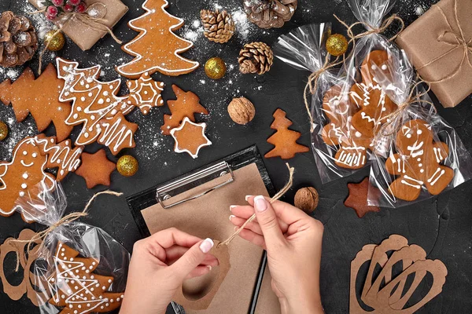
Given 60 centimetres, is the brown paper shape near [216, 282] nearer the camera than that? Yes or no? no
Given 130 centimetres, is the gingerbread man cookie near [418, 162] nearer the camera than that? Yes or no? yes
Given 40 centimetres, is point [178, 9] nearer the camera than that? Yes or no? no
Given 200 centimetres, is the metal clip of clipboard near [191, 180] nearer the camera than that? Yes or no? yes
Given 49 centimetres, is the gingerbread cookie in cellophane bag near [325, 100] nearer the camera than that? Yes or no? no
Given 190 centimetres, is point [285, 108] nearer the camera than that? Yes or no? yes
